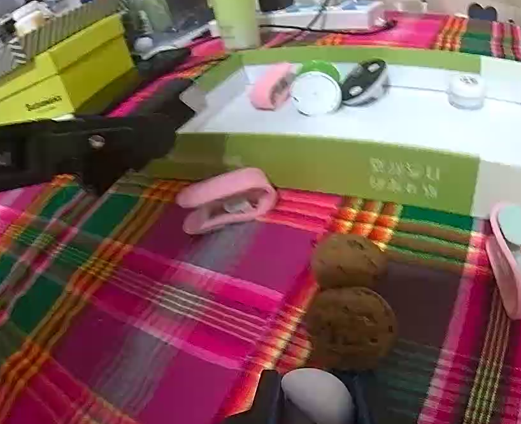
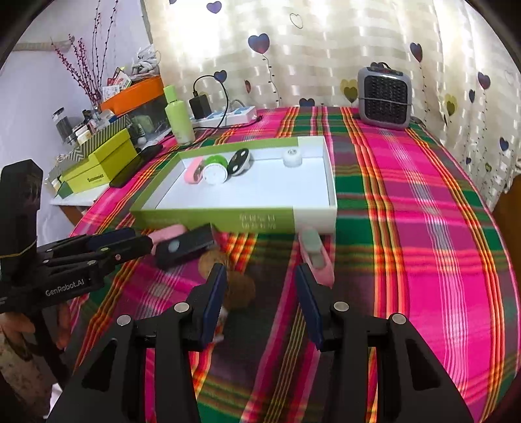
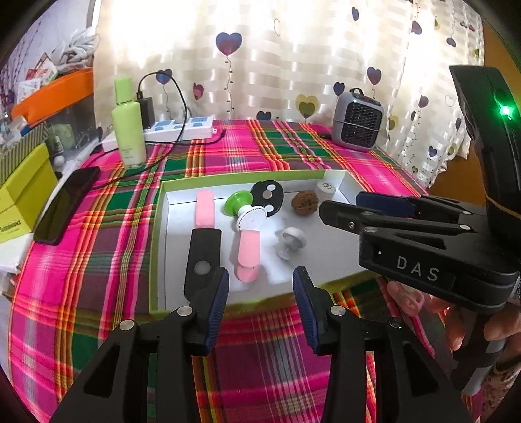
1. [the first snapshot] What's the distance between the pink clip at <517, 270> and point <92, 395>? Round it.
18 cm
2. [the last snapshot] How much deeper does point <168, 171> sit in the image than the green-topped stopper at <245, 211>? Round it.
9 cm
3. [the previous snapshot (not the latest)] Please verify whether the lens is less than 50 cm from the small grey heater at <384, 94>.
yes
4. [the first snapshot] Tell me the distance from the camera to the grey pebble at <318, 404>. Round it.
10 cm
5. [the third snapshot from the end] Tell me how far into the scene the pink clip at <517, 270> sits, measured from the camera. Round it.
12 cm
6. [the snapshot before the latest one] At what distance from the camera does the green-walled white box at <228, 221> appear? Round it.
19 cm
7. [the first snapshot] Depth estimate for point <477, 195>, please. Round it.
16 cm
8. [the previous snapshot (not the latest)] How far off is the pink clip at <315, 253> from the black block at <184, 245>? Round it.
12 cm
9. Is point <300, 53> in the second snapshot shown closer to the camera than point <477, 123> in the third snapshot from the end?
no
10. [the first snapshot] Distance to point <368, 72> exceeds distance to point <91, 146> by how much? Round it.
13 cm
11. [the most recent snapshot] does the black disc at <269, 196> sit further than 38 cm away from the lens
no
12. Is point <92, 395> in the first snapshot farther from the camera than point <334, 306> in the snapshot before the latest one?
yes
